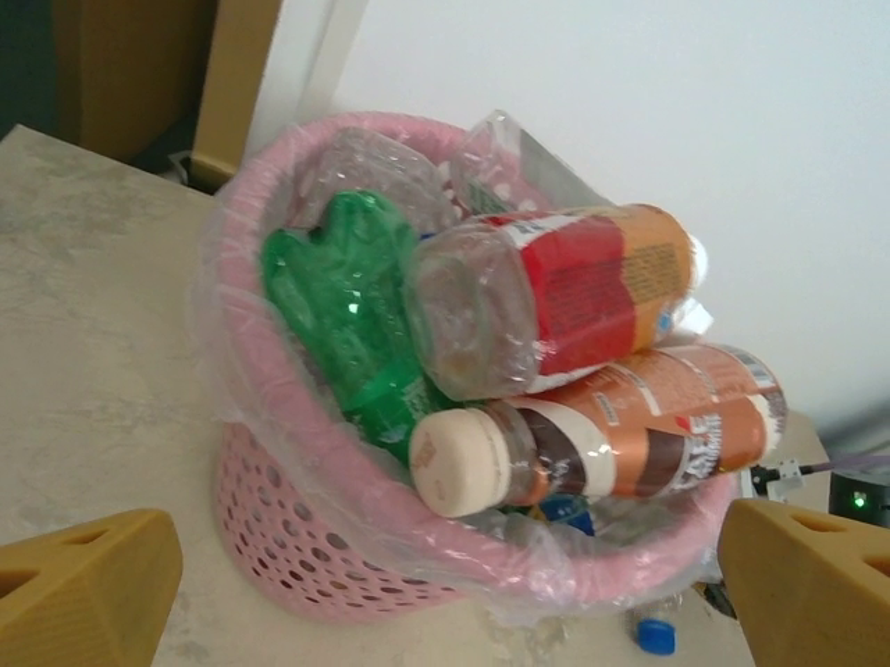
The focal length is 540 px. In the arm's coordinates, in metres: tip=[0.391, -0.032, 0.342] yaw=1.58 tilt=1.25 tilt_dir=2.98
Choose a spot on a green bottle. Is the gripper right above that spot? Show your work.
Green bottle: pixel (348, 306)
Spot straight below the gripper: below the picture
Error right in the picture ~ -0.012 m
Error up in the picture ~ 0.094 m
Picture right, in the arm's axes = (cos(yaw), sin(yaw)) = (cos(1.58), sin(1.58)) = (-0.009, 1.000)
Picture up, in the arm's axes = (-sin(yaw), cos(yaw)) = (-1.000, -0.009)
Move = error right * picture right + error up * picture up = -0.012 * (-0.009, 1.000) + 0.094 * (-1.000, -0.009) = (-0.094, -0.013) m
New position = tip + move = (0.391, -0.032) + (-0.094, -0.013) = (0.297, -0.045) m
Length of the move = sqrt((-0.094)**2 + (-0.013)**2) = 0.095 m
Lined up (within 0.02 m)? 0.095 >= 0.02, so no
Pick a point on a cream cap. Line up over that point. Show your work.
Cream cap: pixel (462, 463)
Spot straight below the gripper: below the picture
Error right in the picture ~ 0.026 m
Error up in the picture ~ 0.040 m
Picture right, in the arm's axes = (cos(yaw), sin(yaw)) = (cos(1.58), sin(1.58)) = (-0.009, 1.000)
Picture up, in the arm's axes = (-sin(yaw), cos(yaw)) = (-1.000, -0.009)
Move = error right * picture right + error up * picture up = 0.026 * (-0.009, 1.000) + 0.040 * (-1.000, -0.009) = (-0.040, 0.026) m
New position = tip + move = (0.391, -0.032) + (-0.040, 0.026) = (0.351, -0.006) m
Length of the move = sqrt((-0.040)**2 + 0.026**2) = 0.048 m
Lined up already (within 0.02 m)? 0.048 >= 0.02, so no
